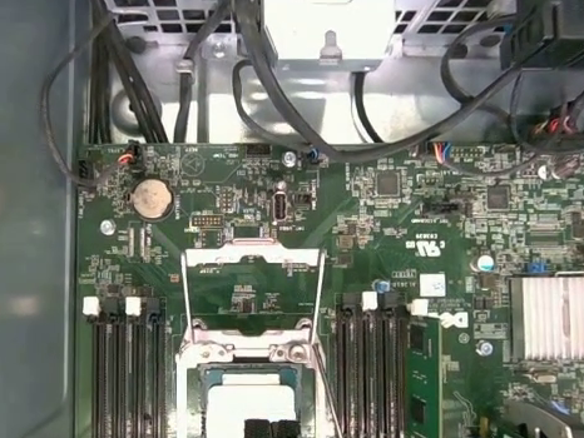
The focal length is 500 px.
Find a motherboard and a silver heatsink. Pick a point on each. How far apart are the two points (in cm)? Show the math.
Motherboard: pixel (415, 342), depth ≈ 24.1 cm
Silver heatsink: pixel (560, 312), depth ≈ 24.8 cm
Difference in the image plane ≈ 7.8 cm
Depth difference = 24.8 − 24.1 = 0.7 cm
Total distance = √(difference in the image plane² + depth difference²) = √(7.8² + 0.7²) = 7.8 cm
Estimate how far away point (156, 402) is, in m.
0.252
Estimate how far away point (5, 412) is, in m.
0.187
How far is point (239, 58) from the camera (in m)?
0.278
